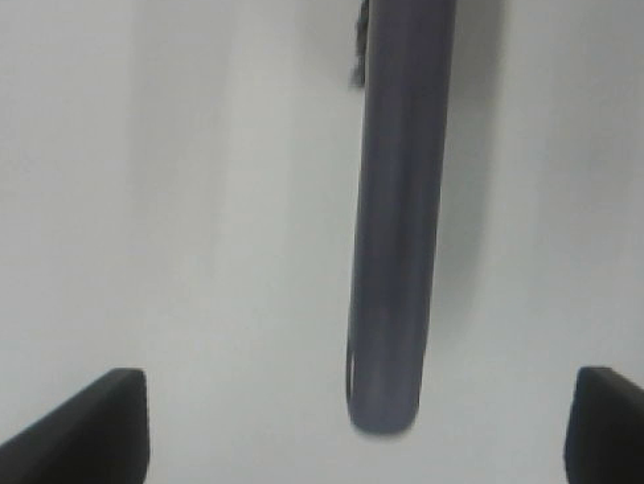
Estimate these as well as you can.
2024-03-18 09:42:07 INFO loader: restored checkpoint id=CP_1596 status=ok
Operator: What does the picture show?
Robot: A long, dark bar-like object with a rounded end is seen against a pale surface, between two dark gripper tips.
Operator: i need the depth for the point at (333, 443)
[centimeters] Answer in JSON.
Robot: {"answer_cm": 34.8}
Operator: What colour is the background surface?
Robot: Pale grey or off-white
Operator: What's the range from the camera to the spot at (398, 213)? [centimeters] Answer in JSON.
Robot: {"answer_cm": 21.0}
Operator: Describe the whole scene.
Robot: A long, dark grey object with a rounded end reaches down from the top edge over a pale, plain surface. A small dark piece shows beside it near the top, and faint light spots and soft shadows mark the surface. Dark gripper tips appear in the two lower corners.
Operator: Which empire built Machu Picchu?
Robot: The Inca Empire
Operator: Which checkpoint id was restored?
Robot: CP_1596
